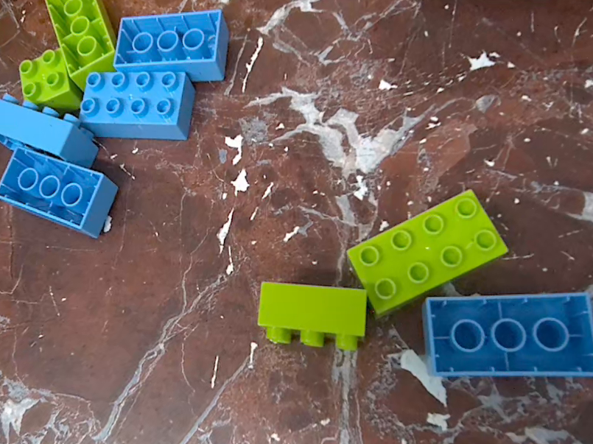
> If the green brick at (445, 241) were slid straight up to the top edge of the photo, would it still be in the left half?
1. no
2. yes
1. no
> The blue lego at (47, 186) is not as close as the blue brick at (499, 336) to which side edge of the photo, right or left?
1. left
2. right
2. right
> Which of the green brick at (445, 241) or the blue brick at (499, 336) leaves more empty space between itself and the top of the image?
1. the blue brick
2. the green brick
1. the blue brick
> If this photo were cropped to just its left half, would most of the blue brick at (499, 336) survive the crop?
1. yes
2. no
2. no
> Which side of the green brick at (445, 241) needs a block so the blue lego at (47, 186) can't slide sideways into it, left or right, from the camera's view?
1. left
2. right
1. left
